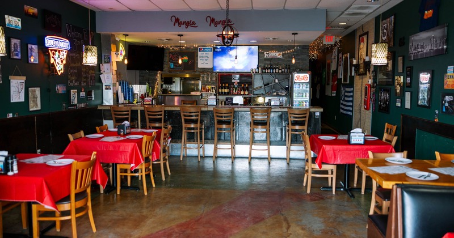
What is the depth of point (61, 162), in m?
3.564
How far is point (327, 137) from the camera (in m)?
5.438
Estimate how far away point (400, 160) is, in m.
3.711
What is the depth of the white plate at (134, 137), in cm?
526.6
